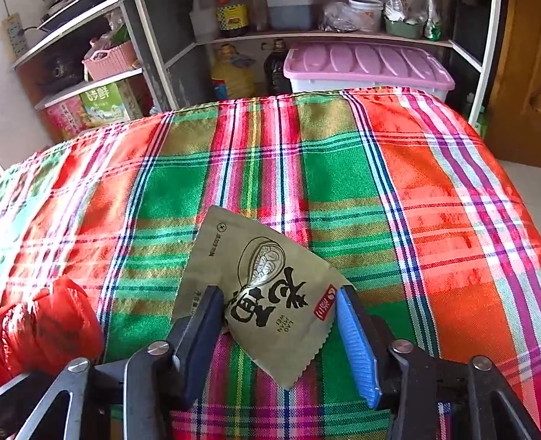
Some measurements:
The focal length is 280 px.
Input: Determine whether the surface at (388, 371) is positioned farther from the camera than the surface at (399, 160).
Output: No.
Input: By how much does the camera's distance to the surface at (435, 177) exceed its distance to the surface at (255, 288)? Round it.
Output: Roughly 4 cm.
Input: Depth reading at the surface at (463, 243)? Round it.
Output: Roughly 12 cm.
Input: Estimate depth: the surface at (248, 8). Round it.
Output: Roughly 80 cm.
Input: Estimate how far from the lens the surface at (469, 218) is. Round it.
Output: Roughly 13 cm.
